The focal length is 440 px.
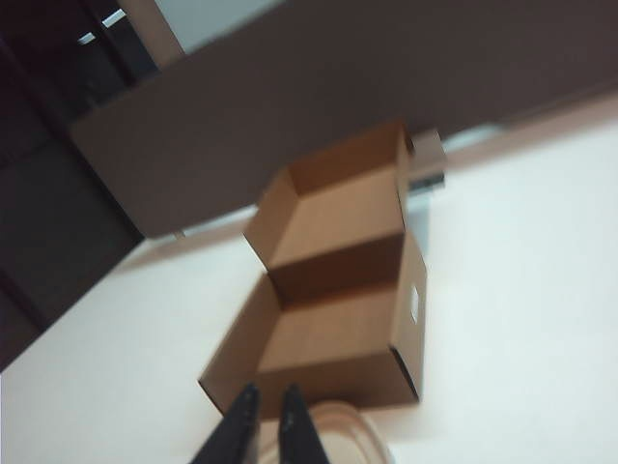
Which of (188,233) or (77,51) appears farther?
(77,51)

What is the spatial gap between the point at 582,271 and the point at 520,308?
0.069 metres

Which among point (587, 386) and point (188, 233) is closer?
point (587, 386)

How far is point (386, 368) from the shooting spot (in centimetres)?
35.7

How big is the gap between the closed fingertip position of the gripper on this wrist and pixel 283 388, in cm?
32.5

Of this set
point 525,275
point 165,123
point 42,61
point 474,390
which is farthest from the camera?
point 42,61

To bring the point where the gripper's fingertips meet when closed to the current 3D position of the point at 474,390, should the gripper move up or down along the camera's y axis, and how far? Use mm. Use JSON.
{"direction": "down", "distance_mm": 92}

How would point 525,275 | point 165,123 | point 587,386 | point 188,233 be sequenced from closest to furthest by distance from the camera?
1. point 587,386
2. point 525,275
3. point 165,123
4. point 188,233

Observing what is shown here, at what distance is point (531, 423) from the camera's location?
0.313 metres

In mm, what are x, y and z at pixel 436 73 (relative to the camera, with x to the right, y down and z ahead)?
(198, -253, 714)

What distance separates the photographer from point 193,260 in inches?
36.89

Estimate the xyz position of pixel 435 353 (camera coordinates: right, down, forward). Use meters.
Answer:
(0.112, 0.114, 0.408)

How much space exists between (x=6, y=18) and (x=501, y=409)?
3.192 metres

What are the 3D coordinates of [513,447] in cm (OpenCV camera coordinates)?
(13.7, 15.0, 30.5)

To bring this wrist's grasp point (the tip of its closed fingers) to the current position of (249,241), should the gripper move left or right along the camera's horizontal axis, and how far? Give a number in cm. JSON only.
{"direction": "left", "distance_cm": 7.6}

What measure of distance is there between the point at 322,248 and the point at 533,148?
365 mm

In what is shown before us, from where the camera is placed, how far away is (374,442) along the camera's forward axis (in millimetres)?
346

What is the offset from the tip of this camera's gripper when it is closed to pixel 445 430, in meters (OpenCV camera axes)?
(0.109, 0.116, 0.243)

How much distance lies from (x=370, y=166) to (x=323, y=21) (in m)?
0.256

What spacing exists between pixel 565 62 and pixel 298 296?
52.4cm

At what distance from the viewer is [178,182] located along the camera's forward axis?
1.024m

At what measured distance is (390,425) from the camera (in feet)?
1.196

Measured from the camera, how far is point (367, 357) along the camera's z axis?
355 mm

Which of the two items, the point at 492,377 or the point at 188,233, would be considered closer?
the point at 492,377

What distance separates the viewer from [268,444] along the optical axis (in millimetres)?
394

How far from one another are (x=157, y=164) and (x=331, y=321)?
674 millimetres

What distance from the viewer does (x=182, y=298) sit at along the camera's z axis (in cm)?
79.1
